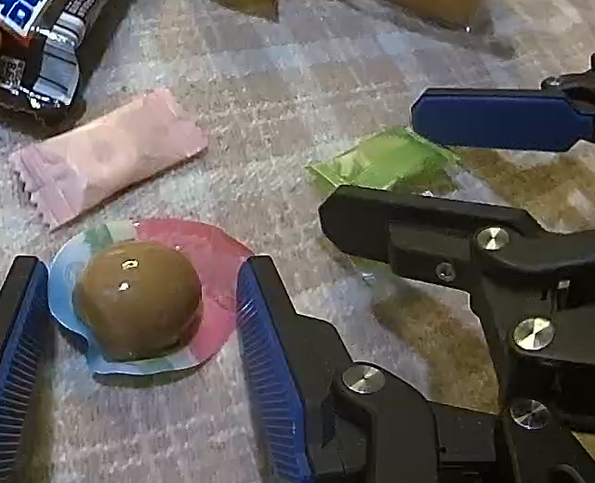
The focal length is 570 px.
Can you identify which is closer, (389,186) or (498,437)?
(498,437)

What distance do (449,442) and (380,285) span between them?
7.9 cm

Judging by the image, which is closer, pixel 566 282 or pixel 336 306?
pixel 566 282

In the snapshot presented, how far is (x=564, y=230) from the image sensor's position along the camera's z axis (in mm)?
194

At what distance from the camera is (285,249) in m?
0.150

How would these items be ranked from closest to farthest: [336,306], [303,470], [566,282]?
1. [303,470]
2. [566,282]
3. [336,306]

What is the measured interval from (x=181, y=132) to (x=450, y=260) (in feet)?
0.257

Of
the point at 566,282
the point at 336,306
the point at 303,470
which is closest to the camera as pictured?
the point at 303,470

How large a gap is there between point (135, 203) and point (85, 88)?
0.038 meters

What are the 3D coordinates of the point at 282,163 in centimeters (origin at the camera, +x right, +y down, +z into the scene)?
(-0.4, -2.2, 16.1)

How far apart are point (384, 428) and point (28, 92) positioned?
0.119 meters

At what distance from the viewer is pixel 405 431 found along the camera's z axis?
7.5 centimetres

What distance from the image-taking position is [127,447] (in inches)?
4.47

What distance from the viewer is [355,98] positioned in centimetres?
18.3

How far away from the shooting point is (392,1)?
0.211m

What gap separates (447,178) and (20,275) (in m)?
0.133

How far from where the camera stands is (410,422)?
0.251ft

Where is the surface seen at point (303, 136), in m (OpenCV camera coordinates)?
(0.002, -0.031, 0.169)

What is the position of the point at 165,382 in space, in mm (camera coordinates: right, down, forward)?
(-28, 32, 123)

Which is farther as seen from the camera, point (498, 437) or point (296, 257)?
point (296, 257)

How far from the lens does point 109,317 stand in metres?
0.112

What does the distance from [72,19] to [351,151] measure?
9.0cm

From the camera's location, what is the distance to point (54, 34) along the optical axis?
12.9cm
